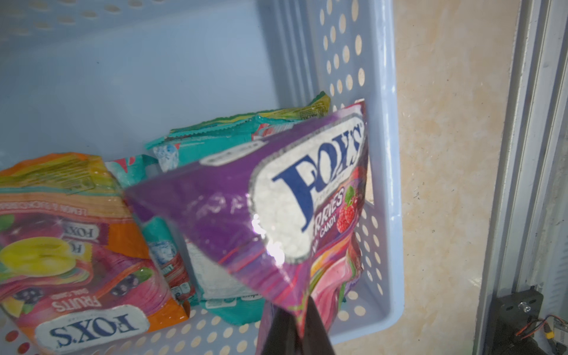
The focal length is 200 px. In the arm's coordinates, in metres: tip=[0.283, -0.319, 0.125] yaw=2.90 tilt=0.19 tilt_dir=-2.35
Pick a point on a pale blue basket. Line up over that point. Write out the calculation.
Pale blue basket: at (115, 70)
Spot straight below the gripper: (280, 206)
Offset right in the image ≈ -0.122 m
Offset up in the image ≈ 0.111 m
Image right, in the arm's axes = (cos(yaw), sin(yaw)) = (cos(2.90), sin(2.90)) = (-0.971, 0.239)
Image up, in the arm's axes = (-sin(yaw), cos(yaw)) = (-0.239, -0.971)
Move = offset right × image right + offset up × image up = -0.122 × (-0.971, 0.239) + 0.111 × (-0.239, -0.971) = (0.092, -0.137) m
New position = tip + move = (0.283, -0.319) + (0.092, -0.137) = (0.375, -0.456) m
Distance to move = √(0.092² + (-0.137)²) = 0.165 m
Lined up already (within 0.02 m)? 0.165 ≥ 0.02, so no
